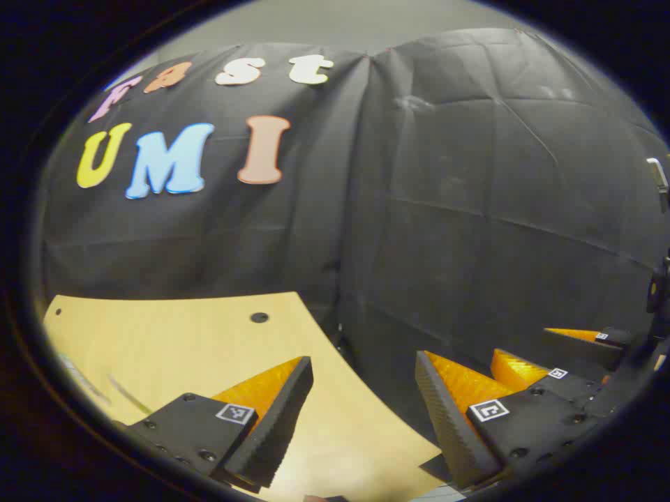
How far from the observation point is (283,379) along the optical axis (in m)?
0.10

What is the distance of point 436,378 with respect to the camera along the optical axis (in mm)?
90

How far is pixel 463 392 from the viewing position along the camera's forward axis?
2.76 inches

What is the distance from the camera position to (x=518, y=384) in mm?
61

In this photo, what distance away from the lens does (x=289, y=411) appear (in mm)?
78

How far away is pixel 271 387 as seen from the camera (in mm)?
90

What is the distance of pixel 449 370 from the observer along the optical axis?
0.10 metres
